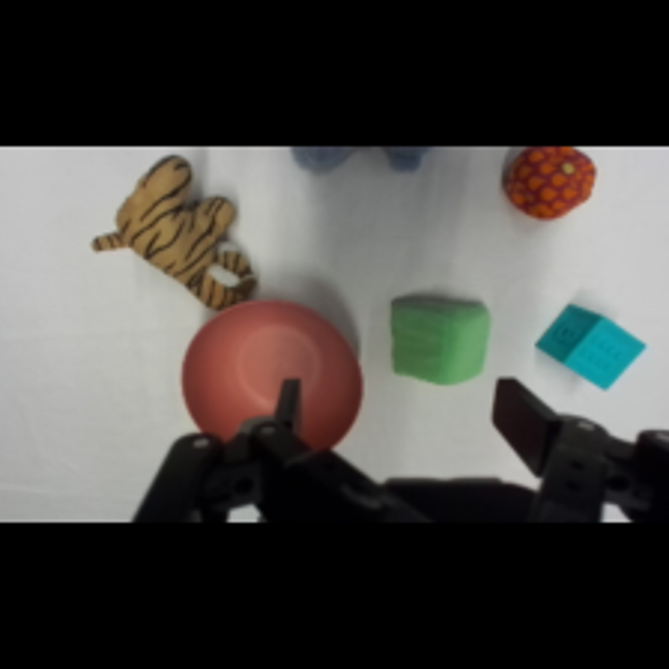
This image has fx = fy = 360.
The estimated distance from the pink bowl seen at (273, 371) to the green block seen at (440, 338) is 18.1 centimetres.
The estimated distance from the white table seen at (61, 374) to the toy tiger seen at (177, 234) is 24.3 centimetres.
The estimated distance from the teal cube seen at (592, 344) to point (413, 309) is 16.9 centimetres.
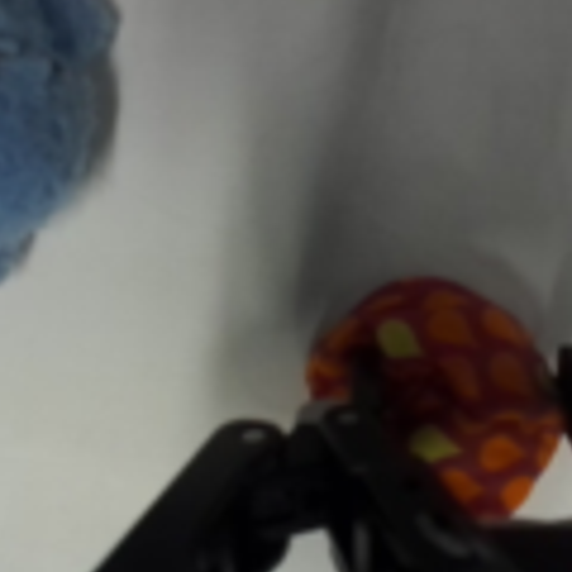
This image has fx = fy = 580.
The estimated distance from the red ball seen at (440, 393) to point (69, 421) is 11.2 centimetres.
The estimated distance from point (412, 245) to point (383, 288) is 1.5 centimetres.
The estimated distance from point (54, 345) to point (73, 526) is 6.2 centimetres.
